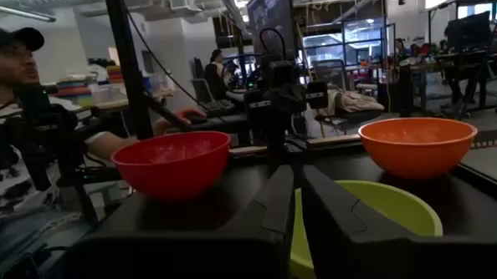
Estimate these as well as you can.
Turn this picture through a full turn: is the yellow-green bowl at pixel (394, 202) then on the right or left of it? Right
Is the part of the yellow-green bowl at pixel (394, 202) lost if only the right half of the frame is kept? No
If only the right half of the picture were kept, would the red bowl at pixel (171, 165) be cropped out? Yes
To keep a napkin apart from the red bowl at pixel (171, 165), which side of the photo, left or right, should it be placed on? Right
